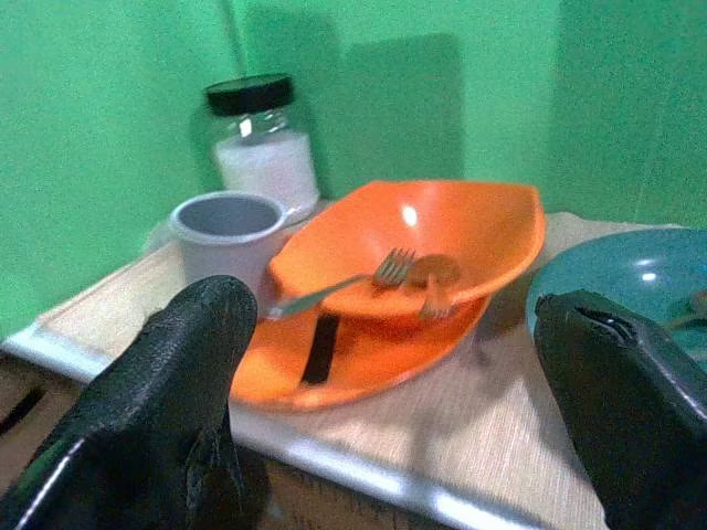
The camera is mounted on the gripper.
[request] What's the z-distance of point [283, 223] from the camera? Round it.
[reply] 33 cm
[request] What's the z-distance of the orange plate at [365, 366] from the camera? Round it.
[reply] 29 cm
[request] What's the z-distance of point [465, 502] from the camera? Round it.
[reply] 21 cm
[request] What's the z-distance of point [17, 350] from the camera? Round it.
[reply] 38 cm
[request] What's the z-distance of point [220, 342] from the camera? Round it.
[reply] 8 cm
[request] What's the z-distance of point [66, 301] from the camera? Round it.
[reply] 43 cm
[request] Depth to point [570, 158], please. Round it.
[reply] 41 cm
[request] Length of the straight line joining point [220, 342] and the orange plate at [365, 366]? Round it.
[reply] 22 cm
